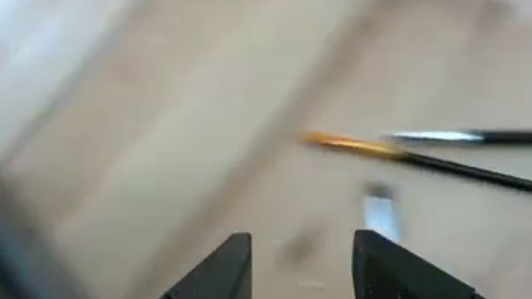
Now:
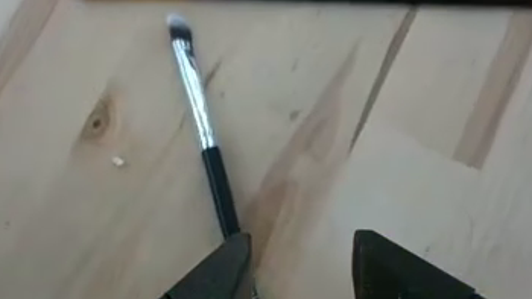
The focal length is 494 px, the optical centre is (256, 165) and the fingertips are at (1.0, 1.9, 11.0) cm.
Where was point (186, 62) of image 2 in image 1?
[380, 216]
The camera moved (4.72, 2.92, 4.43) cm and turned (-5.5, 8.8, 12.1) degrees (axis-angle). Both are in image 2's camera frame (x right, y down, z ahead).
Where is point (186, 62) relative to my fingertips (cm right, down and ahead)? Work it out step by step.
In image 1: (380, 216)
Lens distortion: small
With the camera's turn undone = (380, 216) rotated by (5.5, -8.8, -12.1) degrees = (305, 150)
Parallax in x = 305 - 186 = 119 px
Pixels from centre = 305 - 256 = 49 px
Depth = (focal length * move right - pixels from centre * move ahead) / parallax = (494 * 4.72 - 49 * 4.43) / 119 = (2331.68 - 217.07) / 119 = 2114.61 / 119 = 17.8 cm
Right of the camera = (x - centre x) * depth / focal length = (186 - 256) * 17.8 / 494 = -2.5 cm
Down from the camera = (y - centre y) * depth / focal length = (62 - 165) * 17.8 / 494 = -3.7 cm
Offset = (right, down, depth) - fingertips = (-2.5, -3.7, 17.8) - (1.0, 1.9, 11.0) = (-3.5, -5.6, 6.8) cm
Between the fingers? no
